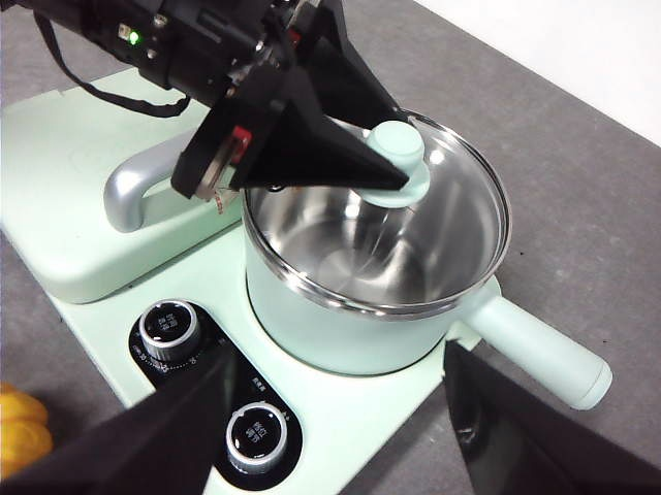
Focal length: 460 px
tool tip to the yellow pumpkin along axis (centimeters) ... 10.4
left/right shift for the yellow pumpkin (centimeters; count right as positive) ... -17.9
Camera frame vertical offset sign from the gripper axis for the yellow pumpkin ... down
